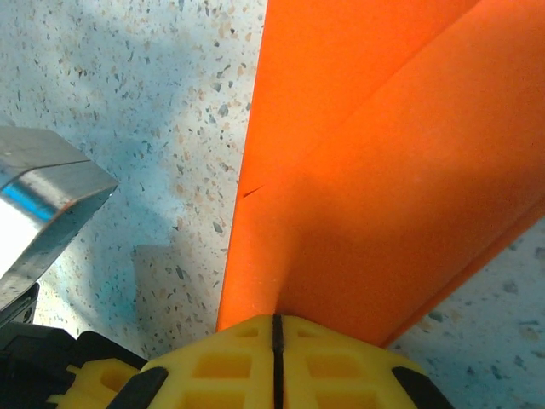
The camera is separated from the surface at (365, 38) by 6.6 cm.
As the crow flies, the surface at (327, 262) to the surface at (203, 186) is 4.7 cm.
In camera coordinates, the surface at (112, 95) has a depth of 12.4 cm.
The surface at (301, 280) is at a depth of 8.4 cm.
The surface at (327, 262) lies at roughly 7.8 cm from the camera.
In camera coordinates, the surface at (291, 205) has a depth of 8.2 cm.
The surface at (203, 186) sits 10.4 cm from the camera.
Taking depth into account, the surface at (291, 205) and the surface at (370, 243) are 2.1 cm apart.
